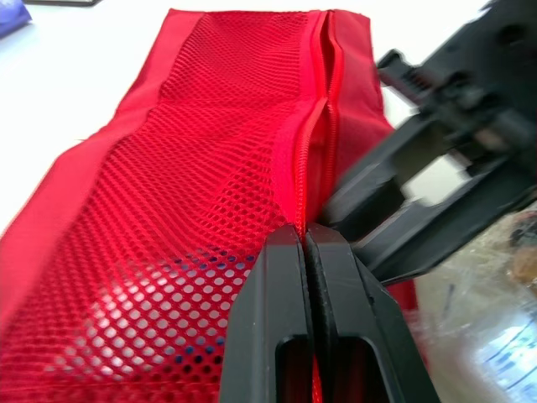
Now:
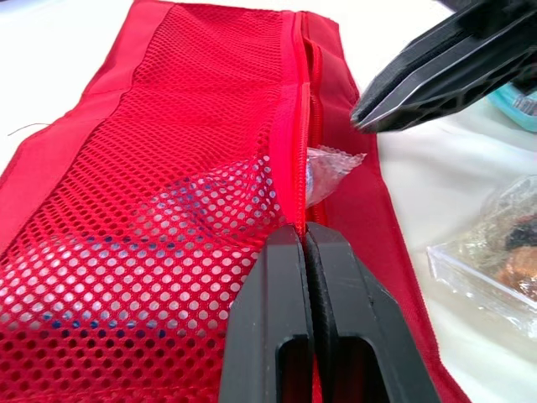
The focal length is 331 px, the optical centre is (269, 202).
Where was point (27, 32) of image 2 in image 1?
[7, 78]
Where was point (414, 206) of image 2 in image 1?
hidden
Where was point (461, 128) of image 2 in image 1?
hidden
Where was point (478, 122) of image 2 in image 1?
hidden
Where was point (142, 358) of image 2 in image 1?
out of view
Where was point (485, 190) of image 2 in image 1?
hidden
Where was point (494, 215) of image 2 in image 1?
hidden
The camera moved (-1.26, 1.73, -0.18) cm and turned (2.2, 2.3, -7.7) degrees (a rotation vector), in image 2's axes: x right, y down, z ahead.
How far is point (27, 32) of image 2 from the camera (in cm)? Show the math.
Same point in image 1: (7, 78)
Lens distortion: small
With the camera's turn undone = (7, 78) rotated by (-2.2, -2.3, 7.7) degrees = (8, 53)
Parallax in y = 53 − 32 = 21 px
Pixels from centre = 53 − 202 = -149 px
Depth = (focal length × move down − pixels from centre × move ahead) ÷ parallax = (331 × 1.73 − (-149) × (-0.18)) ÷ 21 = (572.63 − 26.82) ÷ 21 = 545.81 ÷ 21 = 26.0 cm
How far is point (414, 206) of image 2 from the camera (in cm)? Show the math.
Same point in image 1: hidden, so can't triangulate
Estimated depth ≈ 16.0 cm
